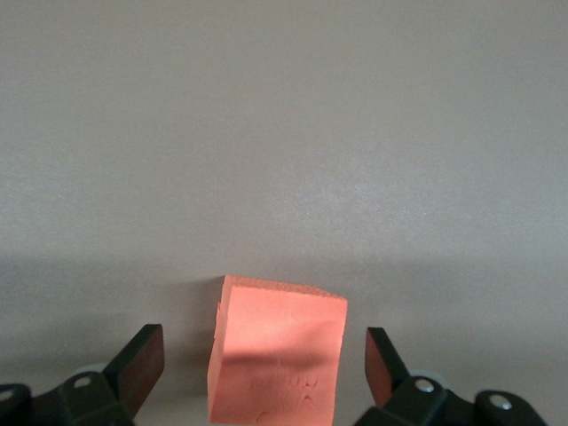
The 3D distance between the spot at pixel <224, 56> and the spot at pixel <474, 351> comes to 271 millimetres.
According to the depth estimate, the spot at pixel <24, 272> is 190 millimetres from the camera.
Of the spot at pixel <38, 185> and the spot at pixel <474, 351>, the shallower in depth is the spot at pixel <38, 185>.
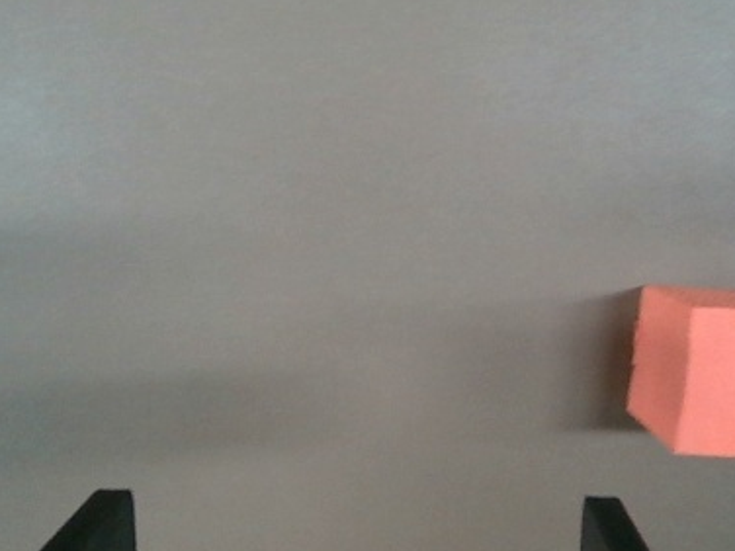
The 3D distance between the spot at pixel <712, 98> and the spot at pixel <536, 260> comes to 111 millimetres.
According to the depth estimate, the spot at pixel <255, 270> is 359 millimetres from the camera.
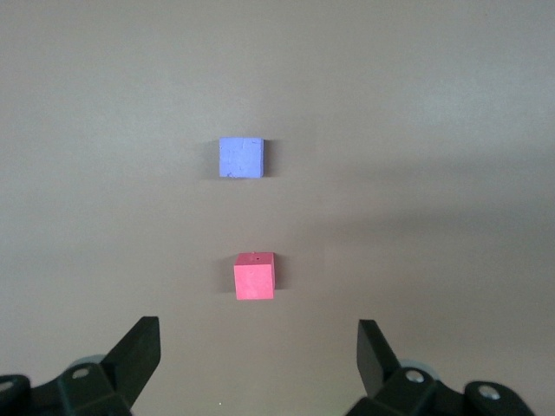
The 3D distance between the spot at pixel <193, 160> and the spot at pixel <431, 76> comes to 403 millimetres.
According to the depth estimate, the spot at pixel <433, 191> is 558 millimetres from the camera.
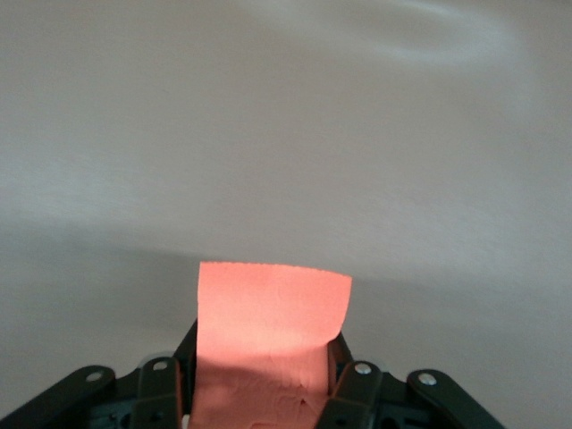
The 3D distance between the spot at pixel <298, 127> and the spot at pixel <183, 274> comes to 168 millimetres.
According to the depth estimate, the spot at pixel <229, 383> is 126 millimetres from the camera.
